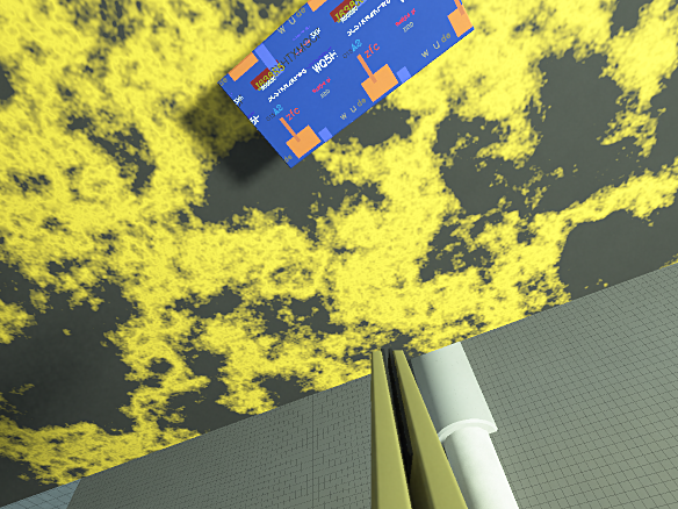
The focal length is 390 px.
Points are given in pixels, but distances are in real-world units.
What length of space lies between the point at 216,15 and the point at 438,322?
0.358 m

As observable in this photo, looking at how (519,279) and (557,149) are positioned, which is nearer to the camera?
(557,149)

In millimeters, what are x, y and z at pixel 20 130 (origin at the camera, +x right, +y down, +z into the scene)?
(-250, -97, 306)

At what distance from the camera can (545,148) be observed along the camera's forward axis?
0.338m

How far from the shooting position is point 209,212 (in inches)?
13.91

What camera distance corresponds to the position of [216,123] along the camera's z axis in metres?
0.311

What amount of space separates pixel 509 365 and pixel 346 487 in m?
0.300

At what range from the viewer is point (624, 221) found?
1.259ft

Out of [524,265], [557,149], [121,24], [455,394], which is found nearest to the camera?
[121,24]

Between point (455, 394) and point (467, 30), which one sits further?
point (455, 394)

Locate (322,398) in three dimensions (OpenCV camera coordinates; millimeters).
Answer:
(-30, 259, 710)

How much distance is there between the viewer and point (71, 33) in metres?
0.272

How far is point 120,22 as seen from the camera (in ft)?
0.888

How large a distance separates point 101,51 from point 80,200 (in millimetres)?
128

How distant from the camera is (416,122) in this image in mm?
320

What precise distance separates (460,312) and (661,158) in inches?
9.11

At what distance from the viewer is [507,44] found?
292 mm
